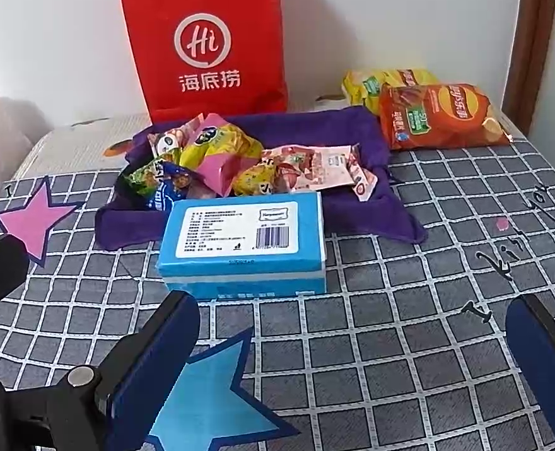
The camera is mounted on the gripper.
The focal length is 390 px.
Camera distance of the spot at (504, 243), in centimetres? Roughly 37.6 centimetres.
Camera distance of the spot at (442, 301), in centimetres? Roughly 34.5 centimetres.
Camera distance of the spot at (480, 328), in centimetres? Roughly 31.0 centimetres.
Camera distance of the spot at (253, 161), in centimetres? Roughly 49.1 centimetres.
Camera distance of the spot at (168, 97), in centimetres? Roughly 57.2 centimetres.
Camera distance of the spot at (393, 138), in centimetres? Roughly 50.1 centimetres.
